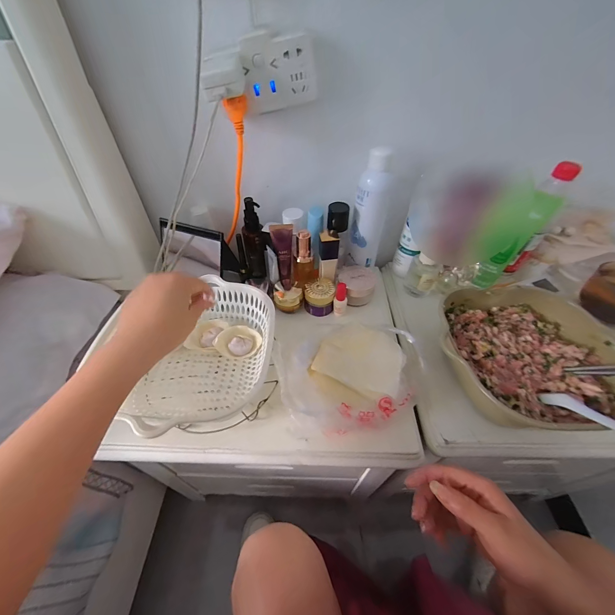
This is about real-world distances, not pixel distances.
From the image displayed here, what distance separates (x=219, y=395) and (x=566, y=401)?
429 mm

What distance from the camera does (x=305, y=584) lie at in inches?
11.57

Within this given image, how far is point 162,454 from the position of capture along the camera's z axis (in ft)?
1.17

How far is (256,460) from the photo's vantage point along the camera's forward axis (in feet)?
1.19

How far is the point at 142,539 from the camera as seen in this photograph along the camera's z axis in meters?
0.56

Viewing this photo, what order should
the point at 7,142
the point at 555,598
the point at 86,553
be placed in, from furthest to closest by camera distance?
the point at 7,142, the point at 86,553, the point at 555,598

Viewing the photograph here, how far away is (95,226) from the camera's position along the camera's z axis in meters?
0.45

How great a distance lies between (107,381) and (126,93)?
0.42m

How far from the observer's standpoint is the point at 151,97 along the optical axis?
16.35 inches

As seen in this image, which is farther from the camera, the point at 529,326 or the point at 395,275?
the point at 395,275

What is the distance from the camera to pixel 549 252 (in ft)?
1.70

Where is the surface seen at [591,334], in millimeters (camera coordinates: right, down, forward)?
(412, 39, 409)

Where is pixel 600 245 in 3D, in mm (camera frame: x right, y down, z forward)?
(578, -123, 555)

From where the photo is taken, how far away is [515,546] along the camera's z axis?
0.24 m

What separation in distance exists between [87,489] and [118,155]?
0.52m

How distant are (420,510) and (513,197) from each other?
0.43m

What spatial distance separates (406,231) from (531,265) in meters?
0.27

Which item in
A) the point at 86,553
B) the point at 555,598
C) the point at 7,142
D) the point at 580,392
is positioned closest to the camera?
the point at 555,598

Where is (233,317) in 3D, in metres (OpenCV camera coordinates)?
(-0.119, 0.016, 0.452)

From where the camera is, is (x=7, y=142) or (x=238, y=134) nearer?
(x=238, y=134)

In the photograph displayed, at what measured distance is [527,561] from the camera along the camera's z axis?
0.24 meters

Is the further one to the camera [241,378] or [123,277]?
[123,277]

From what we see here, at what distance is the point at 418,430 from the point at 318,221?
1.170 ft
